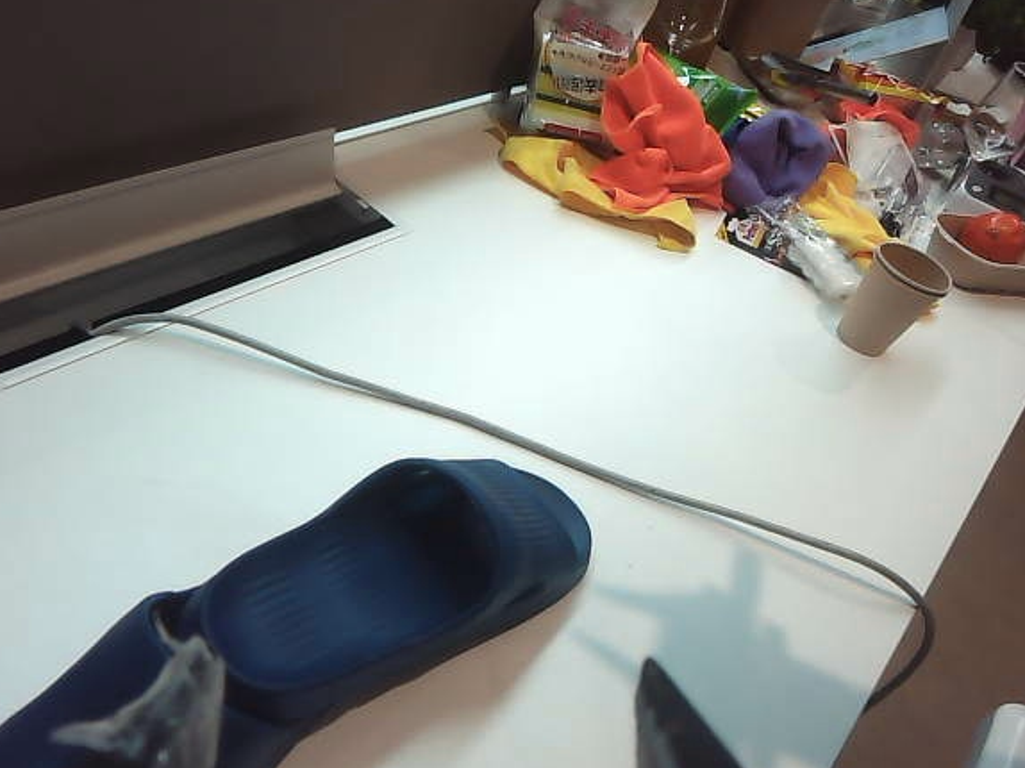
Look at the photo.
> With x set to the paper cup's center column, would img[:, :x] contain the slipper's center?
Yes
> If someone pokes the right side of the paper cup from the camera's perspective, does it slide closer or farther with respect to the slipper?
Closer
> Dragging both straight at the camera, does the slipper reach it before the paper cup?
Yes
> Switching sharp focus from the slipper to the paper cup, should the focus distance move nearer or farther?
Farther
